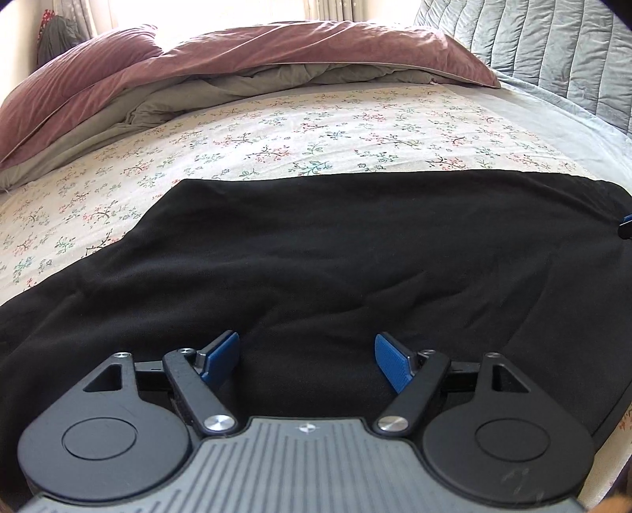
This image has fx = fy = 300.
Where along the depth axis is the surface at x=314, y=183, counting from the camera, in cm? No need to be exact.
approximately 25 cm
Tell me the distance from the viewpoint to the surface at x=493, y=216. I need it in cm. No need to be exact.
approximately 22 cm
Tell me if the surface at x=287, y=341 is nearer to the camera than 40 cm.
yes
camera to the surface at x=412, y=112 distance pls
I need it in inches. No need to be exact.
approximately 18 in
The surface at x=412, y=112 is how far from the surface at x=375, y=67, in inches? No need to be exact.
approximately 13 in
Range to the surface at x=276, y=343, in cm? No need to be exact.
approximately 15 cm
